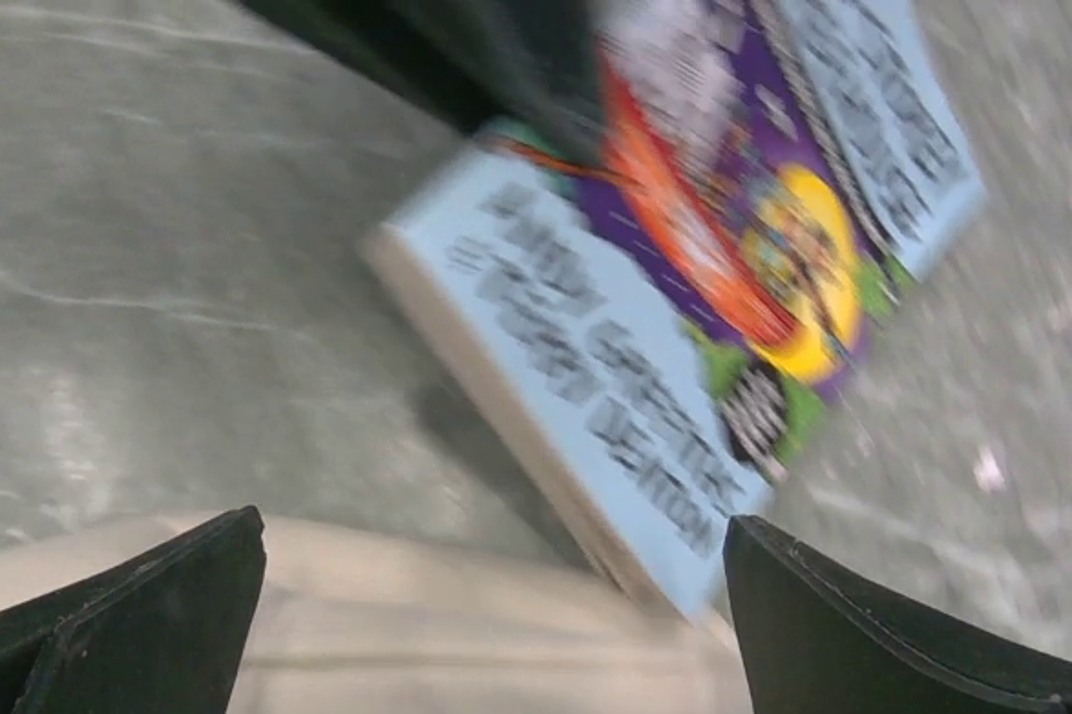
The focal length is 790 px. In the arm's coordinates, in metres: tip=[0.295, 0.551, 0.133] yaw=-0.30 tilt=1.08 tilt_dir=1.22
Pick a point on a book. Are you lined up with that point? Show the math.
Book: pixel (649, 296)
Going straight down, the gripper lands at: (474, 564)
Error right in the image ≈ 0.039 m
Error up in the image ≈ 0.060 m
Image right, in the arm's axes = (cos(yaw), sin(yaw)) = (cos(-0.30), sin(-0.30)) = (0.955, -0.296)
Image up, in the arm's axes = (-sin(yaw), cos(yaw)) = (0.296, 0.955)
Move = error right × image right + error up × image up = 0.039 × (0.955, -0.296) + 0.060 × (0.296, 0.955) = (0.055, 0.046) m
New position = tip + move = (0.295, 0.551) + (0.055, 0.046) = (0.350, 0.597) m
Distance to move = √(0.055² + 0.046²) = 0.072 m
Lined up (within 0.02 m)? 0.072 ≥ 0.02, so no
